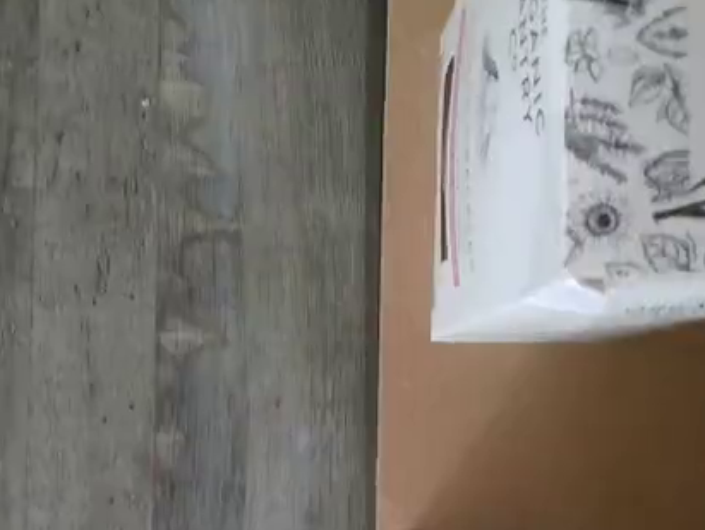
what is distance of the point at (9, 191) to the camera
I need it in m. 0.458 m
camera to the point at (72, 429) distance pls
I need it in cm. 44.6 cm
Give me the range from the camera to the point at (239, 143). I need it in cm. 47.2 cm
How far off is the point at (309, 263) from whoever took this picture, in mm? 468 mm
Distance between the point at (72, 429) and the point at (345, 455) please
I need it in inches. 4.8 in
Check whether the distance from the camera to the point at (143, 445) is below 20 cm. no
